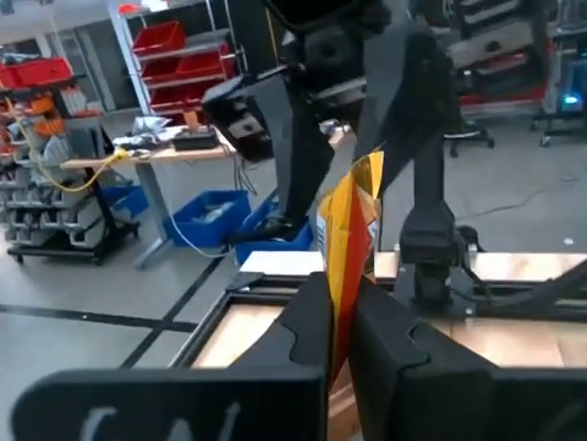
Give the depth of the spot at (58, 361) relative to the camera.

As far as I can tell, the spot at (58, 361) is 2.02 metres from the camera.

depth of the spot at (241, 52)

The depth at the spot at (241, 52) is 4.68 metres.

Which has more distance from the camera: the spot at (203, 286) or the spot at (136, 224)?

From the camera's viewpoint, the farther of the spot at (136, 224) and the spot at (203, 286) is the spot at (136, 224).

Depth estimate for the spot at (186, 34), please.

The spot at (186, 34) sits 4.76 metres from the camera.

